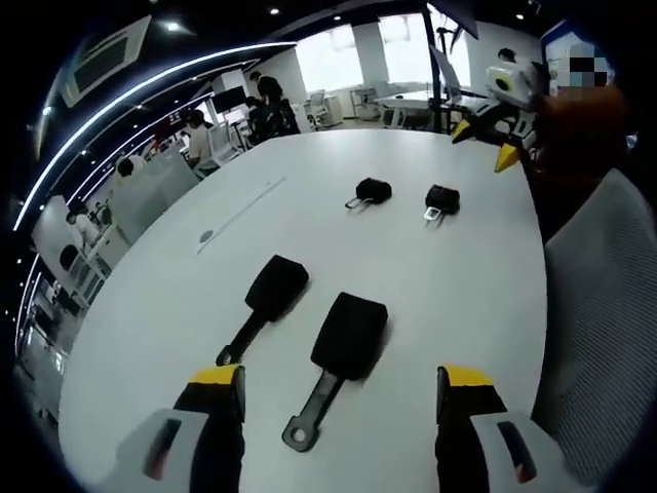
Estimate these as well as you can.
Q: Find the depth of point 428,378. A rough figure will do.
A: Approx. 167mm
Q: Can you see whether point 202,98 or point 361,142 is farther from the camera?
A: Point 202,98
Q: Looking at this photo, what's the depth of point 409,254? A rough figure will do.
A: Approx. 267mm
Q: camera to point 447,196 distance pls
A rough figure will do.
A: Approx. 292mm
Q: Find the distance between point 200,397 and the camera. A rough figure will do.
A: Approx. 64mm
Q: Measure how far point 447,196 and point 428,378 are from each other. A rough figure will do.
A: Approx. 255mm
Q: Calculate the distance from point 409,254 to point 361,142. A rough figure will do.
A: Approx. 479mm
